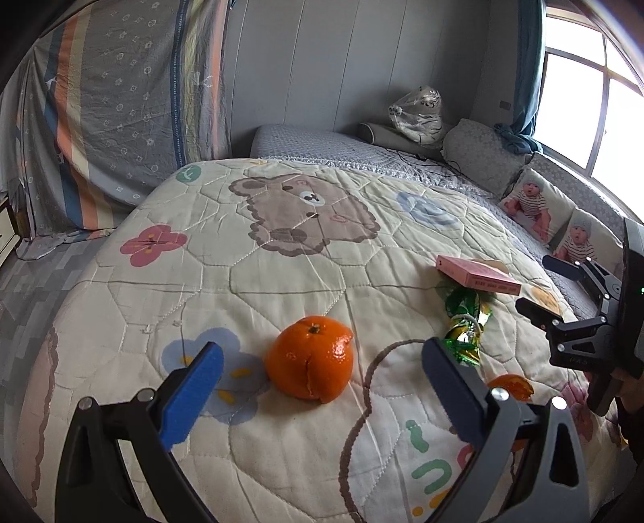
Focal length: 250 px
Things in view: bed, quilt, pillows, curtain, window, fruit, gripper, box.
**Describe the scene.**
A bed with a cream quilt printed with a bear and flowers fills most of the view. An orange, a shiny green wrapper and a pink box lie on it, with black gripper jaws in the foreground. Pillows sit at the back near a bright window with a blue curtain.

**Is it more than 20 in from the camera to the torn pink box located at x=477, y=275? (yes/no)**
no

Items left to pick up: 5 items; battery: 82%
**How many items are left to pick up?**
There are 5 items left to pick up.

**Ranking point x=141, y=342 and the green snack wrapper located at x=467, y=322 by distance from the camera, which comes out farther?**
the green snack wrapper located at x=467, y=322

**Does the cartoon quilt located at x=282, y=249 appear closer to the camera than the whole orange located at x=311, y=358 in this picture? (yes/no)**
no

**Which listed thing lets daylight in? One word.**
Window

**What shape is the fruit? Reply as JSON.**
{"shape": "round"}

